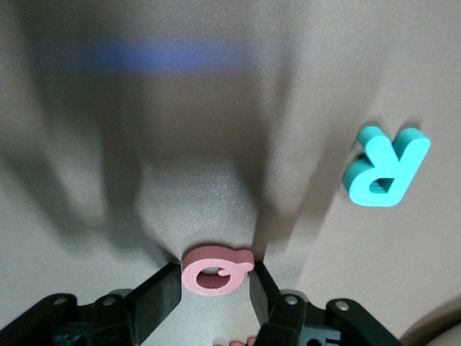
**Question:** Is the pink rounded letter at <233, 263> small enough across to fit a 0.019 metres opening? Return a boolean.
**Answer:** False

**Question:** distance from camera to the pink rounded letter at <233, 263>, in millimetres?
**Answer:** Around 138 millimetres

